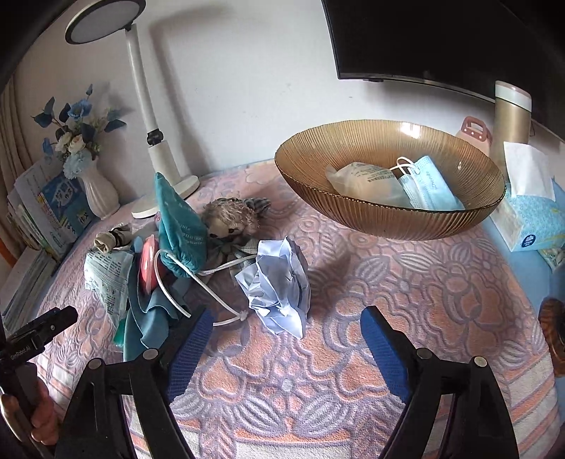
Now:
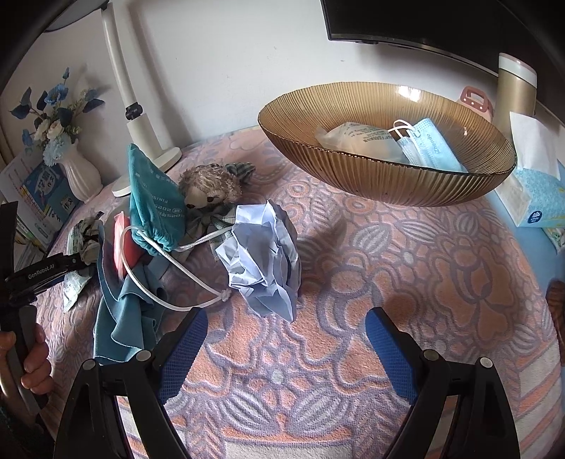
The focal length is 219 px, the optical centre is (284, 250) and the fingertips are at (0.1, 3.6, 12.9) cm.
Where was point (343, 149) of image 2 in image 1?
[349, 191]
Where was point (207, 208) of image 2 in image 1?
[227, 238]
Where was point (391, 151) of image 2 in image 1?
[393, 189]
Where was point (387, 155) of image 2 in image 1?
[389, 193]
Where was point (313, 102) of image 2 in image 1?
[323, 140]
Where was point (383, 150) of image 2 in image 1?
[386, 189]
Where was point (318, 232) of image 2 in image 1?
[326, 264]
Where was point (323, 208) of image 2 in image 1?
[331, 242]
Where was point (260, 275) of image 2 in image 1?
[277, 298]
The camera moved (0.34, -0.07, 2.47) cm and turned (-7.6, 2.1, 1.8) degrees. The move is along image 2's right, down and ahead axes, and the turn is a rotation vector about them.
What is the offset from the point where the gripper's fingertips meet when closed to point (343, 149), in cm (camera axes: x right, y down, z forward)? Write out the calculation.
Same point in image 1: (349, 191)
Lens distortion: too large to triangulate
Depth ≈ 18.6 cm
Right of the camera ≈ 5.5 cm
Down from the camera ≈ -9.5 cm
From the fingertips = (right, down, depth) − fingertips = (5.5, -9.5, 18.6) − (0.1, 3.6, 12.9) = (5.4, -13.1, 5.7) cm
If I closed now, would that point be between the fingertips? no
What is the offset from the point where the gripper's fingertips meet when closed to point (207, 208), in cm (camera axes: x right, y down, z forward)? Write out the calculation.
Same point in image 1: (227, 238)
Lens distortion: too large to triangulate
Depth ≈ 18.2 cm
Right of the camera ≈ -6.8 cm
Down from the camera ≈ -3.7 cm
From the fingertips = (right, down, depth) − fingertips = (-6.8, -3.7, 18.2) − (0.1, 3.6, 12.9) = (-6.9, -7.3, 5.3) cm
If I closed now, would that point be between the fingertips? no
